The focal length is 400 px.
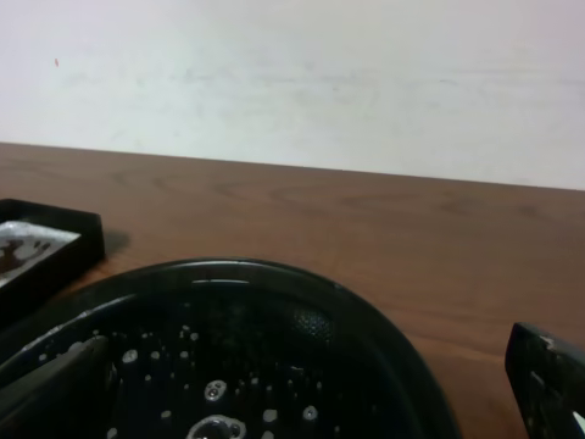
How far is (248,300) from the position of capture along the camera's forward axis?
0.360 metres

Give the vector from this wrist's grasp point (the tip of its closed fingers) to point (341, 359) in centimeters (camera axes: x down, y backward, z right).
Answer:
(7.1, -20.2, 3.6)

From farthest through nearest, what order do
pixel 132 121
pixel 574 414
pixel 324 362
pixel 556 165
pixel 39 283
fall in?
1. pixel 132 121
2. pixel 556 165
3. pixel 39 283
4. pixel 324 362
5. pixel 574 414

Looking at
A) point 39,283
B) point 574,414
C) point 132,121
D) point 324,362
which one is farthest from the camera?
point 132,121

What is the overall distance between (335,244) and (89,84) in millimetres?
549

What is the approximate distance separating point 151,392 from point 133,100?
1.806ft

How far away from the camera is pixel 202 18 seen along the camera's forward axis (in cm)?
57.6

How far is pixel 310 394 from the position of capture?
27.2 centimetres

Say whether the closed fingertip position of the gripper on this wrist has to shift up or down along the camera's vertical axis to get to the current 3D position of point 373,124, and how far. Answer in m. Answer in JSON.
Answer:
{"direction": "up", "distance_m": 0.172}

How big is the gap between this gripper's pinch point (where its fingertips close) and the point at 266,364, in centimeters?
21.7

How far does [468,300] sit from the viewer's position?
1.169 ft

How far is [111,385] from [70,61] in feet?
2.477

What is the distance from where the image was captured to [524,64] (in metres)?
0.479

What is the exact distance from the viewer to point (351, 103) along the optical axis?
1.862 ft

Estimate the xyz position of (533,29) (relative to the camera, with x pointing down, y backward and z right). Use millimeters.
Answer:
(-226, -460, 287)

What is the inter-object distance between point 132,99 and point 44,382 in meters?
0.699

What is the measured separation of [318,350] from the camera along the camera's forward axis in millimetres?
306

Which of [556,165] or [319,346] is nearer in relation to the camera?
[319,346]

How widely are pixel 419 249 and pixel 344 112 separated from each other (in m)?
0.249

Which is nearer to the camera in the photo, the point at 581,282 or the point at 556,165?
the point at 581,282

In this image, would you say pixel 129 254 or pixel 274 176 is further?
pixel 274 176

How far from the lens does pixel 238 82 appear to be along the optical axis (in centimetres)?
60.8

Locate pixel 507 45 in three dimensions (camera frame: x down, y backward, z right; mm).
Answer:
(-213, -475, 264)

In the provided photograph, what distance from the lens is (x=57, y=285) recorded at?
0.391m

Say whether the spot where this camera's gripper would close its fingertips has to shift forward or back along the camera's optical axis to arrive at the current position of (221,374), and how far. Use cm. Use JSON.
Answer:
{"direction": "forward", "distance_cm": 19.6}

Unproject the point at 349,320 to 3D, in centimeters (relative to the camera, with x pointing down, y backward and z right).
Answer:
(8.2, -32.2, 4.6)

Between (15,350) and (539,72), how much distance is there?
62.2 centimetres
